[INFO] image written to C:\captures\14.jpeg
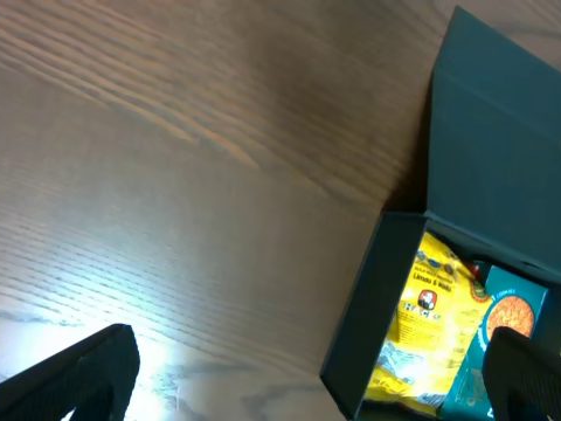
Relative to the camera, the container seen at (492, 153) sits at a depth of 37.1 cm.
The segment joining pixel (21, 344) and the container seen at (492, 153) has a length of 46.6 cm.
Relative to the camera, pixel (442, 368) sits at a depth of 34.4 cm.
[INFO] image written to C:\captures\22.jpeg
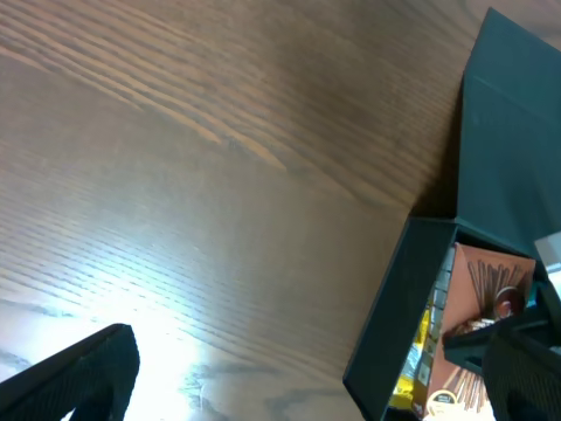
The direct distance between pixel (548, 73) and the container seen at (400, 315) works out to 32.1 cm.
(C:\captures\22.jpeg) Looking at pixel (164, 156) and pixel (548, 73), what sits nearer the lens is pixel (164, 156).
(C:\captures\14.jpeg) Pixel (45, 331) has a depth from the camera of 33.3 cm.
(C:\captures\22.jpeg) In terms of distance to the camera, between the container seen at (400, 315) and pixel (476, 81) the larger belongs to pixel (476, 81).
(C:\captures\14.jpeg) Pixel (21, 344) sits 33.0 cm from the camera.
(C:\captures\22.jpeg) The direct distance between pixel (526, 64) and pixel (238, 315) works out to 40.4 cm.
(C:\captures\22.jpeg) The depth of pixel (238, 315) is 36.0 cm.
